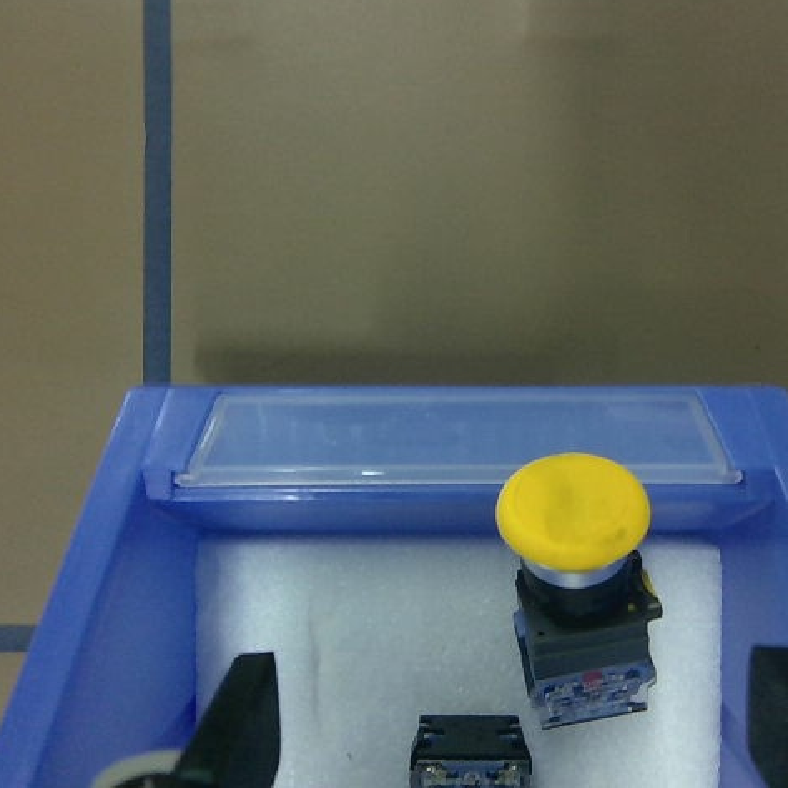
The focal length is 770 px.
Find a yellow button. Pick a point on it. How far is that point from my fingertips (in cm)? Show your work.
Where the fingertips would meet: at (506, 668), depth ~ 16.0 cm
Yellow button: at (572, 509), depth ~ 19.4 cm
Forward = object depth - fingertip depth = 19.4 - 16.0 = 3.4 cm
Right of the fingertips ~ 1.9 cm
Down from the fingertips ~ -2.8 cm
Distance = sqrt(forward**2 + right**2 + down**2) = sqrt(3.4**2 + 1.9**2 + (-2.8)**2) = 4.8 cm
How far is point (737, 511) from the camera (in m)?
0.226
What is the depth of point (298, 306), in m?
0.282
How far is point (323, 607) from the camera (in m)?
0.253
